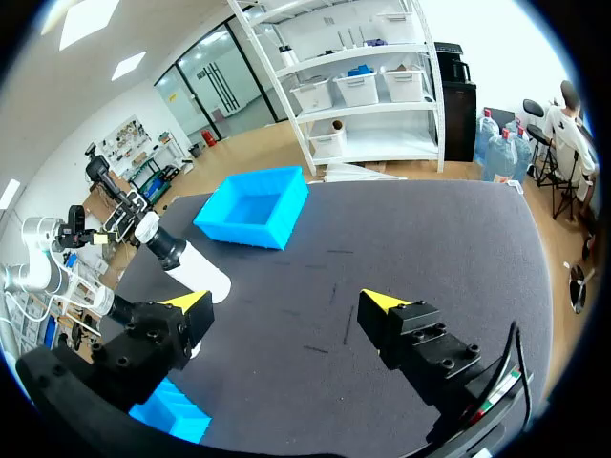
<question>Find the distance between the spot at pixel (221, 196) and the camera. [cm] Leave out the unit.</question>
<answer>50.0</answer>
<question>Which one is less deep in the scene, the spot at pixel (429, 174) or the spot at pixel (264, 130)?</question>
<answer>spot at pixel (429, 174)</answer>
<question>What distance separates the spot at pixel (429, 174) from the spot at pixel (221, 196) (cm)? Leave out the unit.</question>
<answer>147.6</answer>
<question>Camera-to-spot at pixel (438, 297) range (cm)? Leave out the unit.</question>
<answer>21.2</answer>
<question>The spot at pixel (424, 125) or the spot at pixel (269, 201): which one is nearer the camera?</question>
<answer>spot at pixel (269, 201)</answer>
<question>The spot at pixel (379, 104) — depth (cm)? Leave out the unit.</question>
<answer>107.8</answer>
